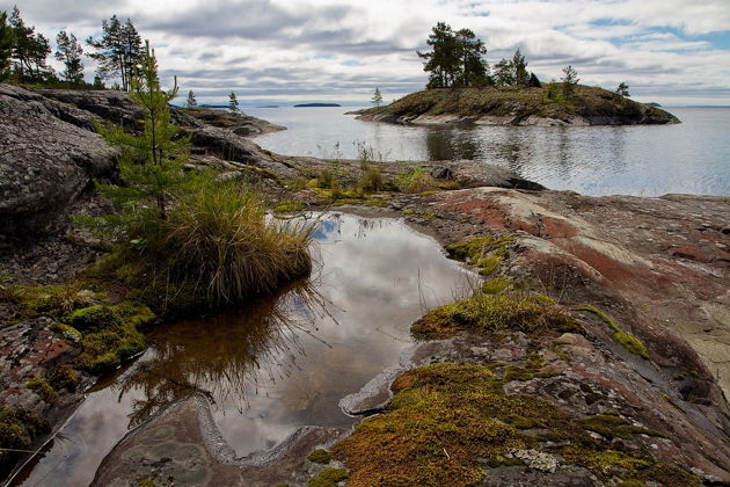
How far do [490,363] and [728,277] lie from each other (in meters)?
6.14

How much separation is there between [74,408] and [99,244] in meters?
3.53

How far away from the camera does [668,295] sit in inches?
266

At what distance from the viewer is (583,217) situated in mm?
10750

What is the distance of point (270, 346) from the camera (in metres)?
5.02

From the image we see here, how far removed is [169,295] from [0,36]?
108 feet

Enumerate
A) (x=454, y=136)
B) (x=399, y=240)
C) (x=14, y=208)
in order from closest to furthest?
(x=14, y=208) < (x=399, y=240) < (x=454, y=136)

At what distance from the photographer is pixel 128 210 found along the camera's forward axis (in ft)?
21.5

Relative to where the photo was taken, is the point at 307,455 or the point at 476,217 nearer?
the point at 307,455

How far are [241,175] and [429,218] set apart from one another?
556 cm

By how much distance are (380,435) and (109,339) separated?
11.0ft

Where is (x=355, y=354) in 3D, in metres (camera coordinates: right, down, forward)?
(-0.11, 1.22, 4.82)

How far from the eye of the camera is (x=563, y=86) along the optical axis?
224ft

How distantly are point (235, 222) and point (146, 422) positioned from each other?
3343 mm

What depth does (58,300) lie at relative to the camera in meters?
5.02

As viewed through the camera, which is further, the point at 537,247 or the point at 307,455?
the point at 537,247

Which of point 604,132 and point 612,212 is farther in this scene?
point 604,132

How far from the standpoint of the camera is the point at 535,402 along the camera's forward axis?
3510 millimetres

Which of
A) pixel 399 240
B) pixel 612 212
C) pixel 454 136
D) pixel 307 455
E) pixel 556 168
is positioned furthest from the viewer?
pixel 454 136

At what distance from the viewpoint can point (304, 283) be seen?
6.82 m

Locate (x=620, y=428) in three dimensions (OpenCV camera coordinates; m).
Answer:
(1.84, 1.33, 3.15)

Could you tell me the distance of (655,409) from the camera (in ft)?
11.5

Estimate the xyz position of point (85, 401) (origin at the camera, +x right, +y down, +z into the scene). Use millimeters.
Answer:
(-2578, 1457, 4020)
